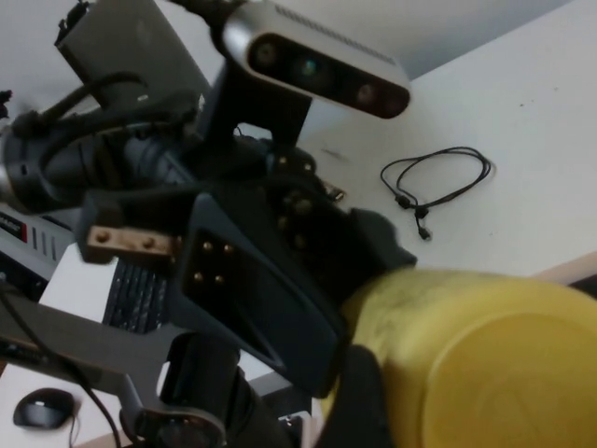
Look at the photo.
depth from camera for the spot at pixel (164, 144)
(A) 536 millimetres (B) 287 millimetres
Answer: (B)
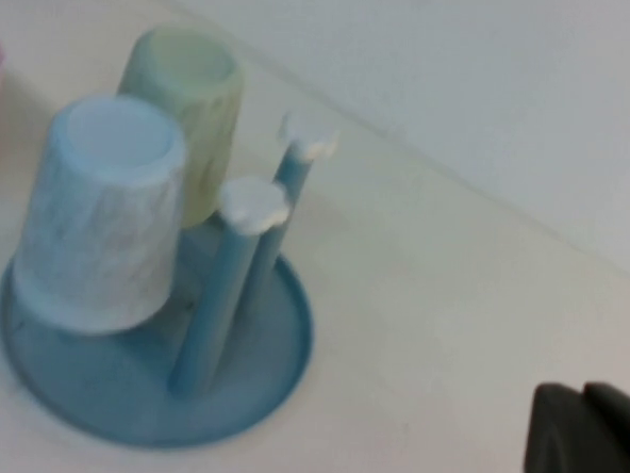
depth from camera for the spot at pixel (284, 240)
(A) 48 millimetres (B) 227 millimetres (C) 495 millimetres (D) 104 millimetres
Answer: (C)
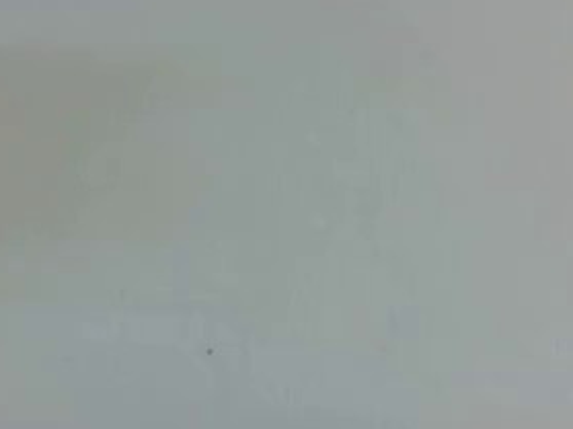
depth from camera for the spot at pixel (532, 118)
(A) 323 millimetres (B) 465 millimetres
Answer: (B)
